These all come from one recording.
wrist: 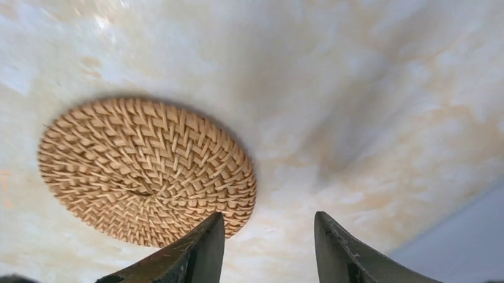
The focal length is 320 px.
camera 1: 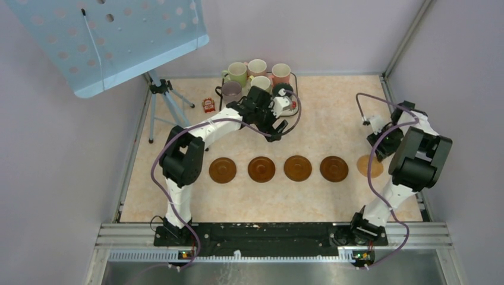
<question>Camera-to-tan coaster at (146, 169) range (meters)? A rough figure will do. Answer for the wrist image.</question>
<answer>From where the picture was taken, the tan coaster at (146, 169) is about 0.15 m away.</answer>
